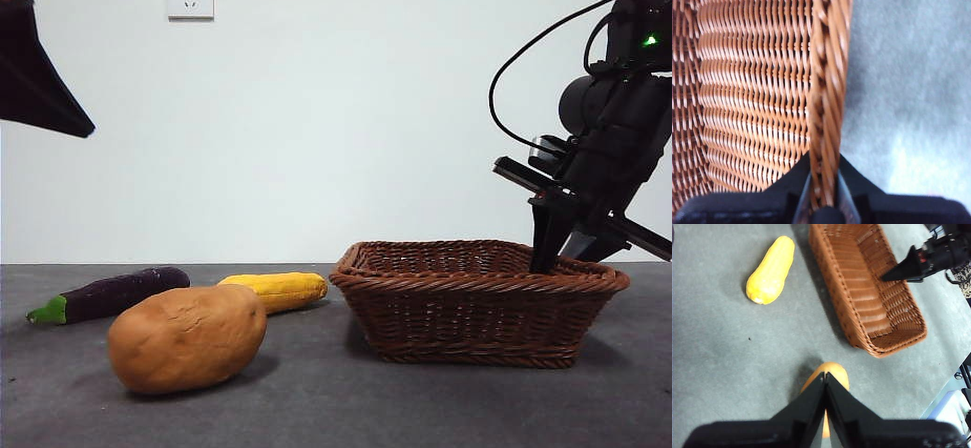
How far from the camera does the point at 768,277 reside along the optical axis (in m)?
0.284

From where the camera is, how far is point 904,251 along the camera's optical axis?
633 millimetres

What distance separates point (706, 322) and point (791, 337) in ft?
0.363

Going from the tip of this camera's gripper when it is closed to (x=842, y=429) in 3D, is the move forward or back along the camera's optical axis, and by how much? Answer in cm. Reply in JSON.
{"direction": "back", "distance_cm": 5.5}

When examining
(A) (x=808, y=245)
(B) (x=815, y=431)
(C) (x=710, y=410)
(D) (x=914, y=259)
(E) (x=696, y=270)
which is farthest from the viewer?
(A) (x=808, y=245)

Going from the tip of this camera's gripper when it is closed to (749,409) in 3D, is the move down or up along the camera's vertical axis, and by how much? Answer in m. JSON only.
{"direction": "down", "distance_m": 0.059}

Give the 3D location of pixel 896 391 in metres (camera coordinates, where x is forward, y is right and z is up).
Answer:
(0.403, 0.134, -0.104)

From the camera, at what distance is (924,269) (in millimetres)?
354

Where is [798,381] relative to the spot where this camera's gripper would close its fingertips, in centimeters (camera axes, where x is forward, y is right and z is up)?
(16.4, -3.7, -3.7)

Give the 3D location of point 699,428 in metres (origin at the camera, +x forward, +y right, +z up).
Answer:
(0.056, -0.033, -0.024)

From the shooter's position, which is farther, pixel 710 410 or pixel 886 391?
pixel 886 391

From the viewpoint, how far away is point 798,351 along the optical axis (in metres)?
0.313

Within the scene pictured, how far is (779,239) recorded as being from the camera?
32.8 cm

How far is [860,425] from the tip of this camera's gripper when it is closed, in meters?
0.077

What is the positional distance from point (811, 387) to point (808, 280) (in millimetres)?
298

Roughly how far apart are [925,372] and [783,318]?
344 millimetres

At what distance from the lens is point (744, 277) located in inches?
12.14

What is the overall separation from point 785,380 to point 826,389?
188mm

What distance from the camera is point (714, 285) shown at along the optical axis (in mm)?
279

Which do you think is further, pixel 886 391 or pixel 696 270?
pixel 886 391

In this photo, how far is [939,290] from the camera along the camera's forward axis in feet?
2.234

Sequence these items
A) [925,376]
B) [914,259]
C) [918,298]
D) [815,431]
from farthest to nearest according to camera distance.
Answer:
[918,298]
[925,376]
[914,259]
[815,431]

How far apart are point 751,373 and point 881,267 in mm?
341

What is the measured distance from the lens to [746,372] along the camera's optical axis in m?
0.263

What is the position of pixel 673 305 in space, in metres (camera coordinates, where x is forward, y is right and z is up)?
(0.244, -0.173, 0.035)

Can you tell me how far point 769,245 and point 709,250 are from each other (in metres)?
0.097
